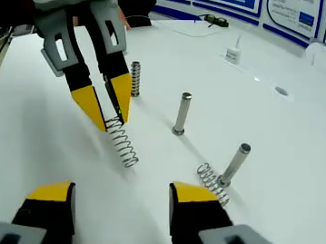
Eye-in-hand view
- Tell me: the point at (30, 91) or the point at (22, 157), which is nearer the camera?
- The point at (22, 157)
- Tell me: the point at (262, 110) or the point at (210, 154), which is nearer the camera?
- The point at (210, 154)
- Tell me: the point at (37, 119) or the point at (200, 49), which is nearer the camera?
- The point at (37, 119)
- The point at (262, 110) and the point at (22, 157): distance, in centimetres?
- Approx. 38.8 cm
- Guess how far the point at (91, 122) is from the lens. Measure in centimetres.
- Approx. 24.7 cm
